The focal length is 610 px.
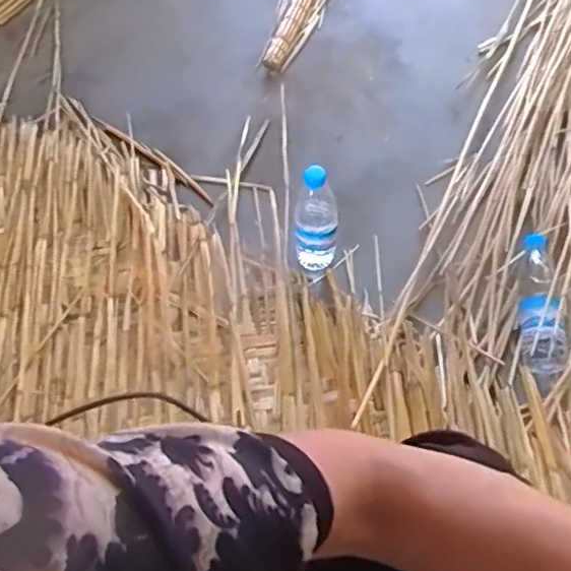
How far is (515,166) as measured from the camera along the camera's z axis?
111.0 cm

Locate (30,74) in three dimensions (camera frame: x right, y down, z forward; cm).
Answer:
(-55.2, -45.7, 132.4)

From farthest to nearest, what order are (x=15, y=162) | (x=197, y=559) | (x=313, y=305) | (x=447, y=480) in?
(x=15, y=162)
(x=313, y=305)
(x=447, y=480)
(x=197, y=559)

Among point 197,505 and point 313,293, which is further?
point 313,293

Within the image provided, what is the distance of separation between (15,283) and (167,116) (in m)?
0.46

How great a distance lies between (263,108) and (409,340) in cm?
59.3

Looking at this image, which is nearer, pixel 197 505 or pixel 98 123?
pixel 197 505

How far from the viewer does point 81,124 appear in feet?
4.00

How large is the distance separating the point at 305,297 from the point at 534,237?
0.39 m

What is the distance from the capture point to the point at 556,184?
3.527 feet

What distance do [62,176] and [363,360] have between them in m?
0.65

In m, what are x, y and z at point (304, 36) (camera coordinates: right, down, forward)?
(0.043, -0.563, 1.370)

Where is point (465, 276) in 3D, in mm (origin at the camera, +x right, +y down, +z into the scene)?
(302, -14, 1016)

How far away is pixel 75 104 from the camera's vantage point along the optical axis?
1.27 metres

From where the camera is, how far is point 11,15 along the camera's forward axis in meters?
1.45

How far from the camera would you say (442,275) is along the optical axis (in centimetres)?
102.1

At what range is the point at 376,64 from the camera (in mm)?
1341

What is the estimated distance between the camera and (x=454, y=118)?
122.5cm

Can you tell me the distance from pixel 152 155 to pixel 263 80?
298mm

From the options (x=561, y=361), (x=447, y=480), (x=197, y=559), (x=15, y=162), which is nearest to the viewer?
(x=197, y=559)

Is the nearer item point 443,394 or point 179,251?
point 443,394

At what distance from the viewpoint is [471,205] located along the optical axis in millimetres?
1089

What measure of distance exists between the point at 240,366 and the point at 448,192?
1.664 ft
